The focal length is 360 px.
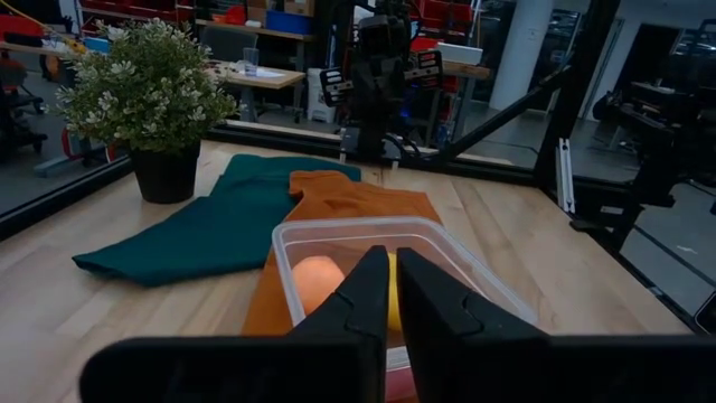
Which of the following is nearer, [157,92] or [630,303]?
[157,92]

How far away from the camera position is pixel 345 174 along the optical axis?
623 mm

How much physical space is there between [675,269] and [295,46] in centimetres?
428.2

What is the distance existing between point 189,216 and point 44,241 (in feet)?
0.46

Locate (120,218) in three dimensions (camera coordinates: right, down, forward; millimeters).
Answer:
(-288, 16, 430)

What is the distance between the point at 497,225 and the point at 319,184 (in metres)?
0.28

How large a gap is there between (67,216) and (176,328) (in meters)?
0.25

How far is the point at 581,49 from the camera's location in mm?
634

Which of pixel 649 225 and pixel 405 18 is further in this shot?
pixel 649 225

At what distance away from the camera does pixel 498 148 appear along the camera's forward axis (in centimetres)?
399.2

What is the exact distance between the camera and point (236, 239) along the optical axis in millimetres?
406

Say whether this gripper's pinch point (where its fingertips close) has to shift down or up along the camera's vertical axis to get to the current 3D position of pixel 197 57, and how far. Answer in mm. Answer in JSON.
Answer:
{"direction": "up", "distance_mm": 193}

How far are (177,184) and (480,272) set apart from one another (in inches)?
15.46

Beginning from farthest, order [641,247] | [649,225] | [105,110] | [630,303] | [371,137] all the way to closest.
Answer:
[649,225], [641,247], [371,137], [630,303], [105,110]

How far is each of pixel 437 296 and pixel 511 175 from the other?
735 millimetres

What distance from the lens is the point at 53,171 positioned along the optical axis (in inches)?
103.02

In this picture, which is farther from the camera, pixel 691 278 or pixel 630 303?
pixel 691 278

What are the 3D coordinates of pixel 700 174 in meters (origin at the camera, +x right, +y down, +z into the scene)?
(0.662, -0.060, 0.697)

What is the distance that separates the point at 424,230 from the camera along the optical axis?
369 mm

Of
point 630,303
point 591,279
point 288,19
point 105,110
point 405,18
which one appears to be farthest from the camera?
point 288,19

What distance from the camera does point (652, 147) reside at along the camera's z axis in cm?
73.6

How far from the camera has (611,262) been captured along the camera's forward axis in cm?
49.5

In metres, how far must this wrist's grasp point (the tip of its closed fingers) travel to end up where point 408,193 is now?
0.50

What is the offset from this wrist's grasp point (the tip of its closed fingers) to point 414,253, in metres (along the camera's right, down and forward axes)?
(0.005, -0.006, -0.010)

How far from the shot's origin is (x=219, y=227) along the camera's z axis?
0.42m

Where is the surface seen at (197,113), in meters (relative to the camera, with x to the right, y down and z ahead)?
(-0.183, -0.103, 0.404)

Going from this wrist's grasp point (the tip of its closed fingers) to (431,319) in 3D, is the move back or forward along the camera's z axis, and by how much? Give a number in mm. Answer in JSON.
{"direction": "back", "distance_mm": 37}
